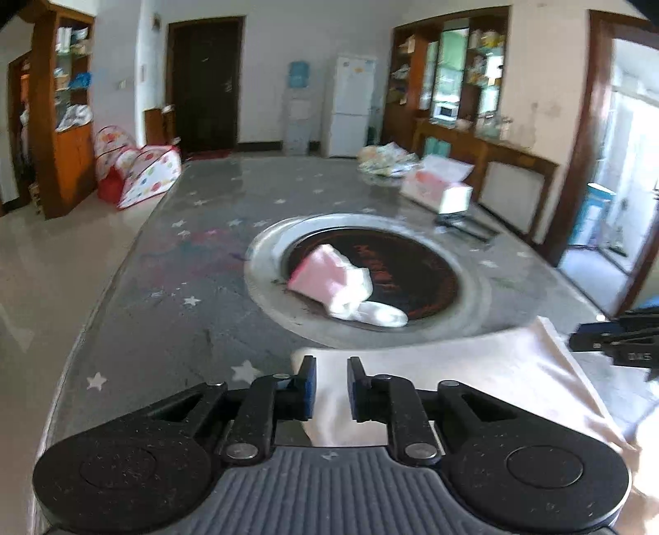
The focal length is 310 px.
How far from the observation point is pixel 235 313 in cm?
29.2

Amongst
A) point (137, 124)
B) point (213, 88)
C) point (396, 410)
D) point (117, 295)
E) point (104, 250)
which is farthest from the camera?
point (213, 88)

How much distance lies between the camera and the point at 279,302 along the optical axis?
1.024 ft

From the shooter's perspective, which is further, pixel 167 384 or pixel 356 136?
pixel 356 136

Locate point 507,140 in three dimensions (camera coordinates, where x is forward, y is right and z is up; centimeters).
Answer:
(185.5, 134.2, 113.9)

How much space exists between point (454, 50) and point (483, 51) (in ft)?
3.191

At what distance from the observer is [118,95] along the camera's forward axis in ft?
7.104

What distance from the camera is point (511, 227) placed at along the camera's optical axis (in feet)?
6.961

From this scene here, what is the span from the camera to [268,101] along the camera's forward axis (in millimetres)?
3500

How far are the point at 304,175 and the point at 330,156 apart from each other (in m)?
3.350

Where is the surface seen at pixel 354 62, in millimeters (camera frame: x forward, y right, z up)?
(3008, 272, 2785)

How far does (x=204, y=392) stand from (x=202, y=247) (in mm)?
347

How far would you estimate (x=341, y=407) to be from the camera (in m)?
0.203

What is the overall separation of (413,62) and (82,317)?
13.927 feet

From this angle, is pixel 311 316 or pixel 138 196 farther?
pixel 138 196

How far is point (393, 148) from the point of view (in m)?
0.852

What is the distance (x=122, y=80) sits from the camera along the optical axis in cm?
208.3
